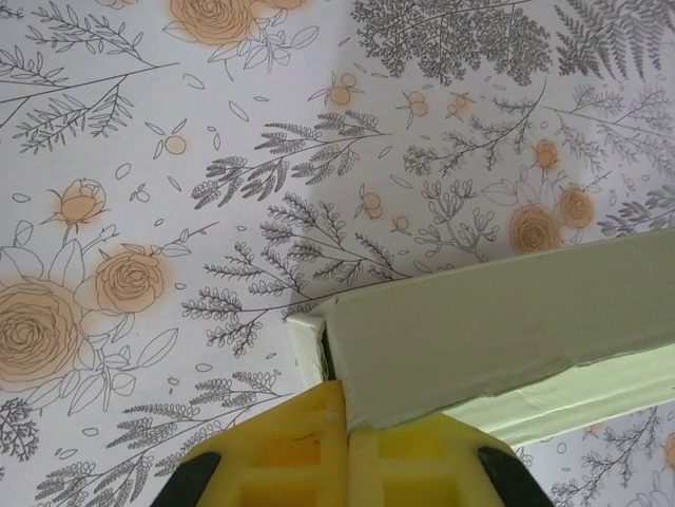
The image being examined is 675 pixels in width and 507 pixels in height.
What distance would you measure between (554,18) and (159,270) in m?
0.307

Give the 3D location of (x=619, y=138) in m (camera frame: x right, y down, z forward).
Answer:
(0.197, -0.081, 0.287)

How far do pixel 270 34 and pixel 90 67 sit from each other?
0.288ft

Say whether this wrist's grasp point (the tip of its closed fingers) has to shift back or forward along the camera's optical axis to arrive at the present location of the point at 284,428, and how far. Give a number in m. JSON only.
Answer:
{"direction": "back", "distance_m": 0.022}

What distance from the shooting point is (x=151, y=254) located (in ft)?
0.587

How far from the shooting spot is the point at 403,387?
84 millimetres

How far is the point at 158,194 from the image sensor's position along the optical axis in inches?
7.25

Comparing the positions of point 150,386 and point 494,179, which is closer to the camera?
point 150,386

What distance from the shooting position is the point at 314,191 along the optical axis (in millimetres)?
208

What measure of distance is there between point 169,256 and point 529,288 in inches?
5.72

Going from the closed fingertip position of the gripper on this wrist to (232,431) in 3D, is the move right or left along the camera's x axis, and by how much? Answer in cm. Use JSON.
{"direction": "left", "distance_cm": 2.1}

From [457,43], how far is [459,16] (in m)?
0.020

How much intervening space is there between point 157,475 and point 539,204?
248mm

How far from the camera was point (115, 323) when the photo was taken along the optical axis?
17.0 cm

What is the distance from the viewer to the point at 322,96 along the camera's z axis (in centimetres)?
21.8

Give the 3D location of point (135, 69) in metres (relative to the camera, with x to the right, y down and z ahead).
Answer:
(-0.096, -0.086, 0.190)

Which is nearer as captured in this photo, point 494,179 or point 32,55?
point 32,55

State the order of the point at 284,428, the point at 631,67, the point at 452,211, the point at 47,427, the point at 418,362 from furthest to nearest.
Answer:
1. the point at 631,67
2. the point at 452,211
3. the point at 47,427
4. the point at 418,362
5. the point at 284,428

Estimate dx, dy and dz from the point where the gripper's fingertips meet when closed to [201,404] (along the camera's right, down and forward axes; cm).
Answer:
(-6.2, 3.0, 8.2)

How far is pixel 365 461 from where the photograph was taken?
0.061m

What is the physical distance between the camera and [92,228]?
0.173 m

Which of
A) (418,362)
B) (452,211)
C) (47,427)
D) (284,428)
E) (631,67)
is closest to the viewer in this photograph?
(284,428)

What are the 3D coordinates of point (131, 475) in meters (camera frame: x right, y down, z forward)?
(-0.084, 0.089, 0.163)

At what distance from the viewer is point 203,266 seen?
185mm

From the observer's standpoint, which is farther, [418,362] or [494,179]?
[494,179]

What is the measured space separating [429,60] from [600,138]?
13.6 cm

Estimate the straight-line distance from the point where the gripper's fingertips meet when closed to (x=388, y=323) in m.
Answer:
0.022
